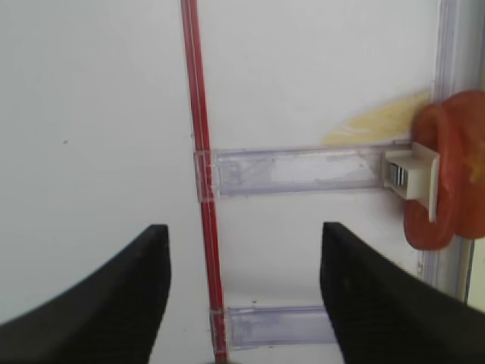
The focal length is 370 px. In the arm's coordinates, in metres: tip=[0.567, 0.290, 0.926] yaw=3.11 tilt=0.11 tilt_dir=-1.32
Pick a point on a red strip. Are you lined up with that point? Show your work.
Red strip: at (201, 145)
Spot straight below the gripper: (249, 148)
Error right in the image ≈ -0.035 m
Error up in the image ≈ 0.002 m
Image right, in the arm's axes = (cos(yaw), sin(yaw)) = (cos(3.11), sin(3.11)) = (-1.000, 0.032)
Image up, in the arm's axes = (-sin(yaw), cos(yaw)) = (-0.032, -1.000)
Move = error right * image right + error up * image up = -0.035 * (-1.000, 0.032) + 0.002 * (-0.032, -1.000) = (0.035, -0.003) m
New position = tip + move = (0.567, 0.290) + (0.035, -0.003) = (0.602, 0.287) m
Length of the move = sqrt(0.035^2 + (-0.003)^2) = 0.035 m
Lined up (within 0.02 m)? 0.035 >= 0.02, so no
